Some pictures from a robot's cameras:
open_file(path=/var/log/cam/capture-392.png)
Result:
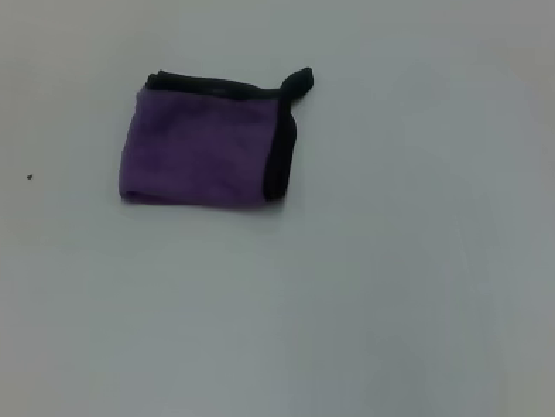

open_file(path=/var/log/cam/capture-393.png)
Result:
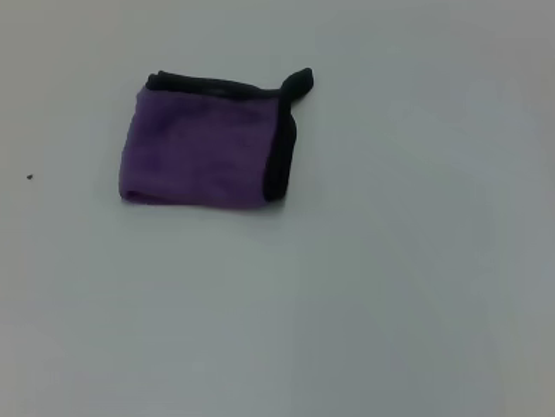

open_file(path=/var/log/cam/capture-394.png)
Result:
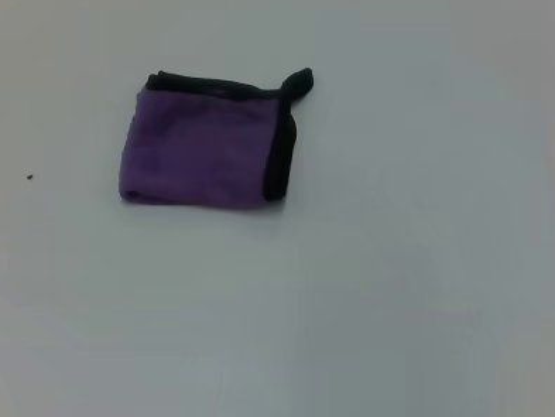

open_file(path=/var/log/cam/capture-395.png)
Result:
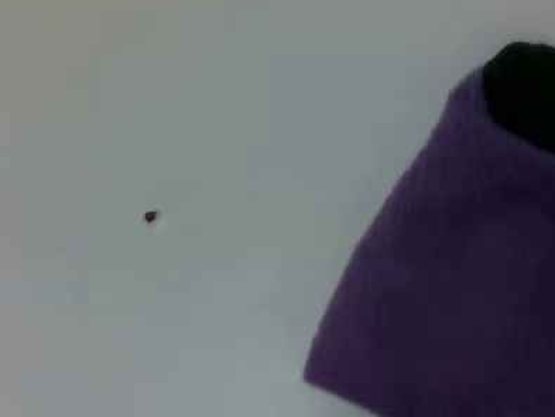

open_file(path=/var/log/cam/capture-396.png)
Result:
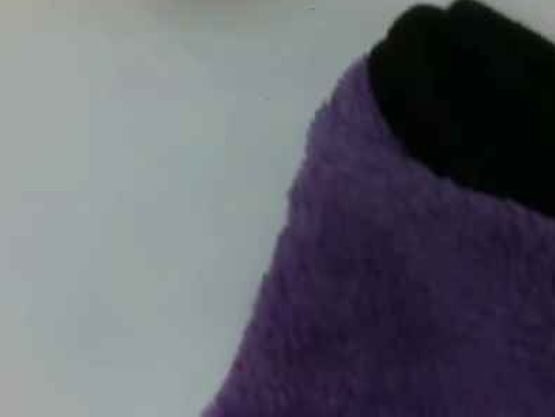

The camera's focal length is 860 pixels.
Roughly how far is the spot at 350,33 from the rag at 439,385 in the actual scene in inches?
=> About 2.5 in.
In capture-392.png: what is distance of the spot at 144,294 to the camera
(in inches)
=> About 20.9 in.
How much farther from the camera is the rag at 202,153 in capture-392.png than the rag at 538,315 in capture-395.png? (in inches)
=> 13.7 in.
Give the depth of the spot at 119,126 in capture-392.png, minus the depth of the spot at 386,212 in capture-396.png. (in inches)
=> 19.1 in.
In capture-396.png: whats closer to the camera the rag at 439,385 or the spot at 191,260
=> The rag at 439,385.
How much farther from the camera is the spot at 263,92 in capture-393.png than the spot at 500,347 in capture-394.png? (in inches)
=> 3.9 in.
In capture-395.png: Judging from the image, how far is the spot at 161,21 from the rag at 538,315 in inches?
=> About 5.7 in.
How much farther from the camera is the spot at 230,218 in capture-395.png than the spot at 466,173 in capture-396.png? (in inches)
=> 5.4 in.
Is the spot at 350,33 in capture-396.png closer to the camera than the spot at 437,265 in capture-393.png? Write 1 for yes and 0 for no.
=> 1
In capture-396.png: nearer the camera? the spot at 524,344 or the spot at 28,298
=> The spot at 524,344.
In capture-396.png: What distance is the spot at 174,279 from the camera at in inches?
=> About 5.8 in.
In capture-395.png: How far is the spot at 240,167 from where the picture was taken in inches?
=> About 10.3 in.
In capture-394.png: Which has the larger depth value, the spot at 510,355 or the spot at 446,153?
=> The spot at 446,153.
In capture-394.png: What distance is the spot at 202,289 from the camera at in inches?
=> About 20.9 in.
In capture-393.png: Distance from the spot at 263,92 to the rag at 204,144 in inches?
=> About 2.3 in.
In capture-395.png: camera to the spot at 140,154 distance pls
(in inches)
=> About 10.5 in.
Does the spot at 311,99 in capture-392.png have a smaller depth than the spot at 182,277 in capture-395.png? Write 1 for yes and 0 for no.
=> 0
